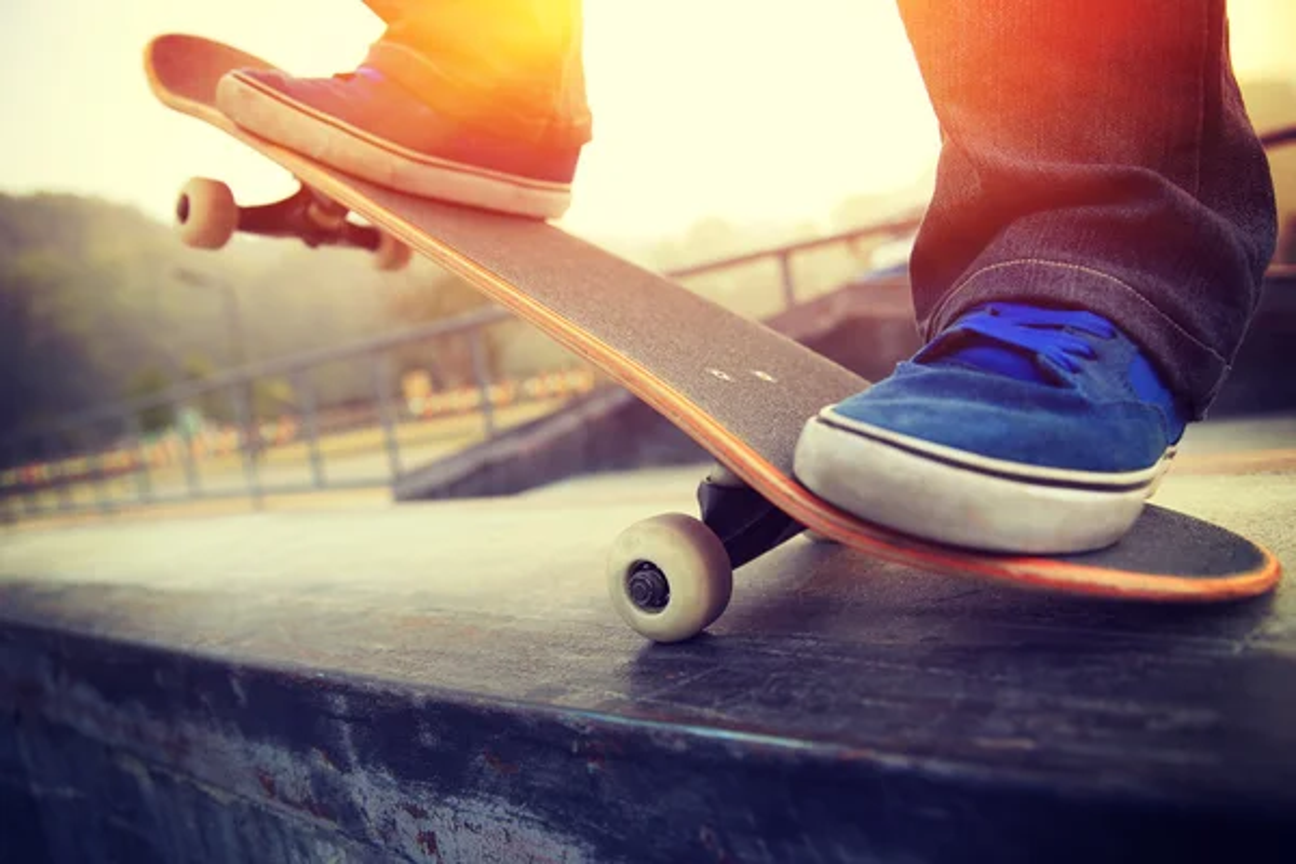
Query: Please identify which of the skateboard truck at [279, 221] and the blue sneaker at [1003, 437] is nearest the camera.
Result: blue sneaker
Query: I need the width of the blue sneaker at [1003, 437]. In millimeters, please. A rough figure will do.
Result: 101
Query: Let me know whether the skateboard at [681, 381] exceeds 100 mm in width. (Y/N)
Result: Y
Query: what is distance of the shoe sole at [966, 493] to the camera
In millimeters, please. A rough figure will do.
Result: 353
